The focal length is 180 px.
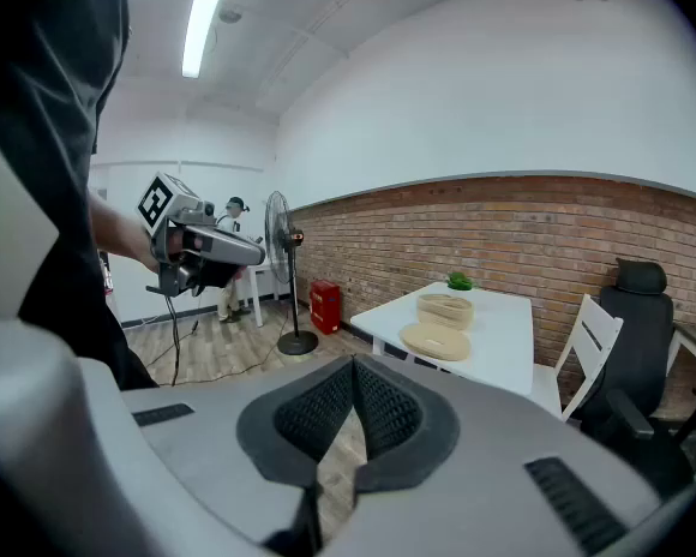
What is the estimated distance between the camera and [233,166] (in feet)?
7.661

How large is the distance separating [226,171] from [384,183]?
262.5 centimetres

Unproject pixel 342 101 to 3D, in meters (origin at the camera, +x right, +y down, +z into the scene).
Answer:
(-0.065, -1.796, 1.382)

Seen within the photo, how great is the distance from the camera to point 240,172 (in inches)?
95.73

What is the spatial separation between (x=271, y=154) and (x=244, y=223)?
1318mm

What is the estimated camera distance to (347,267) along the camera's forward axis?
1.931 metres

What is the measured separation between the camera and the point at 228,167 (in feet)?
7.530

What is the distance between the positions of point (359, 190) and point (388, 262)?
67.0 centimetres

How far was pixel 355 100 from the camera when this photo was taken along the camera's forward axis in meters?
1.263

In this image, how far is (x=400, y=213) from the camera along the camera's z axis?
1.354 m

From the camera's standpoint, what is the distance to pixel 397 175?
116.1 centimetres

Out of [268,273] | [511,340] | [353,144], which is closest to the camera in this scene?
[511,340]

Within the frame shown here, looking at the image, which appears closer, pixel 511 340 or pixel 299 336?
pixel 511 340

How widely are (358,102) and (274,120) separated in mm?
2224

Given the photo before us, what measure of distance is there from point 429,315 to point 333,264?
1.593 metres

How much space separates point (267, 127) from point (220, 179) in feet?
4.077

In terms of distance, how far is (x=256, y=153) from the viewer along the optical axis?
2.479 m

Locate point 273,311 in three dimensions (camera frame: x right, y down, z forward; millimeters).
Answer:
(-1146, 511, 2661)

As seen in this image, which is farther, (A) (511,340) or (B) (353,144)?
(B) (353,144)

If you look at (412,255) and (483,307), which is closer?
(483,307)

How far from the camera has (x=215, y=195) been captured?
2.288m

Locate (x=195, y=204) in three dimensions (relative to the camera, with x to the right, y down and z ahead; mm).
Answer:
(-241, -112, 223)

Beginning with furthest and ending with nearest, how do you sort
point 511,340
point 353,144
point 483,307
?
point 353,144
point 483,307
point 511,340
